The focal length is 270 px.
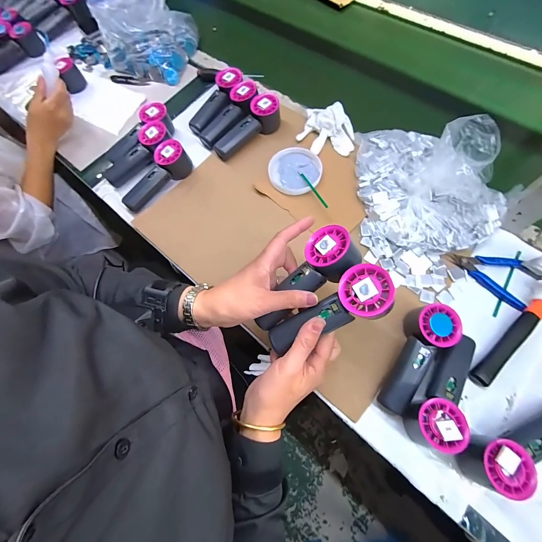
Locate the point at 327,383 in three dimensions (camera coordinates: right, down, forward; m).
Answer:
(0.082, 0.163, 0.398)

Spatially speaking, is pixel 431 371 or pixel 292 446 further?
pixel 292 446

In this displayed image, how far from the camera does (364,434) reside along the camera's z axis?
37.5 cm

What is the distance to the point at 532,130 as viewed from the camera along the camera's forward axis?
2.012ft

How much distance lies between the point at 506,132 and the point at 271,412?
0.806 m

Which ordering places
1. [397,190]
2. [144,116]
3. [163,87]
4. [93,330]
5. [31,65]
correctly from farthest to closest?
1. [31,65]
2. [163,87]
3. [144,116]
4. [397,190]
5. [93,330]

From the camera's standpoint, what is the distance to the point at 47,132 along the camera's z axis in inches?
23.96

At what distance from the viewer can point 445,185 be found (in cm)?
40.9

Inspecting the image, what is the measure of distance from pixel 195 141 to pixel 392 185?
0.435 meters

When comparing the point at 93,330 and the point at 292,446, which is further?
the point at 292,446

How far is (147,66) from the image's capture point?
0.667 meters

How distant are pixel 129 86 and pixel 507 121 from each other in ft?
2.976

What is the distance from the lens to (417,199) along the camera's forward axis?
0.452 meters

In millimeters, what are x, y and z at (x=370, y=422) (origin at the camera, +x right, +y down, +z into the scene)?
(149, 227, 410)

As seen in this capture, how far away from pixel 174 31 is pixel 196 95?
197mm

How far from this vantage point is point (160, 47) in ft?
2.222

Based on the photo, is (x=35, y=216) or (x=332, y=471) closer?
(x=35, y=216)

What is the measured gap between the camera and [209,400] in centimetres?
27.5

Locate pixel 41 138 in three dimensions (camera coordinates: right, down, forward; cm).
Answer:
(-51.2, -29.6, 61.1)

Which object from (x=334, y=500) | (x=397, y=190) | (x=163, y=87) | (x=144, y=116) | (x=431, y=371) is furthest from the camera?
(x=334, y=500)

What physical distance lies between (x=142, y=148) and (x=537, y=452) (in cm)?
77.3

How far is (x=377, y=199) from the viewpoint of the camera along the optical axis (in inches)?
18.83

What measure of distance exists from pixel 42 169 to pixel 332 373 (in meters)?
0.791
